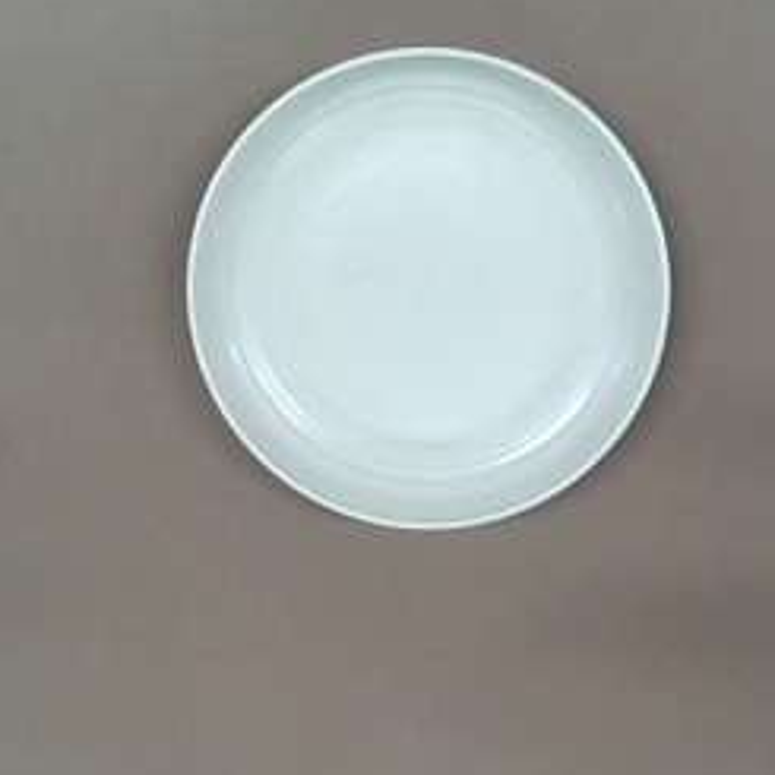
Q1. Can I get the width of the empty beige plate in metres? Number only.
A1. 0.198

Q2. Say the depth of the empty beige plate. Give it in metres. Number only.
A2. 0.522

